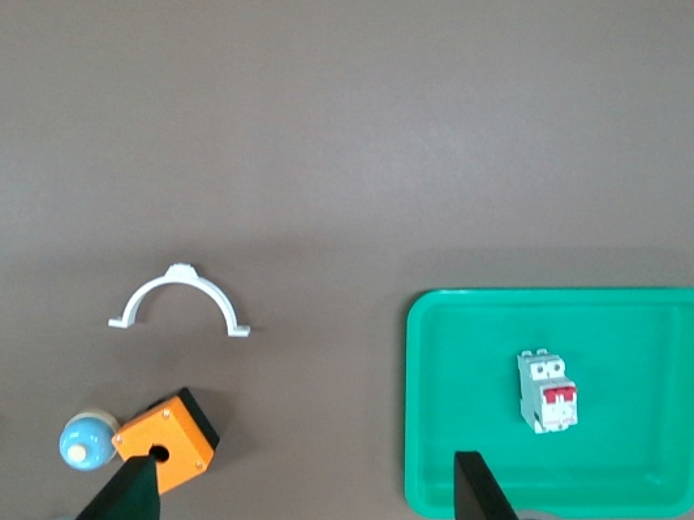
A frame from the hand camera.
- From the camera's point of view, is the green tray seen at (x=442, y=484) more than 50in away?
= no
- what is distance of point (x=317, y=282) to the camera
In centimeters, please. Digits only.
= 55.2
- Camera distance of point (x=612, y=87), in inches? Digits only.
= 20.8
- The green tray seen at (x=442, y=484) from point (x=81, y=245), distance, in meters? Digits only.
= 0.488
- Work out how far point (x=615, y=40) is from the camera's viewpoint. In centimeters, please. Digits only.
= 52.4
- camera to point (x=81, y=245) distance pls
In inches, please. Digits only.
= 21.4
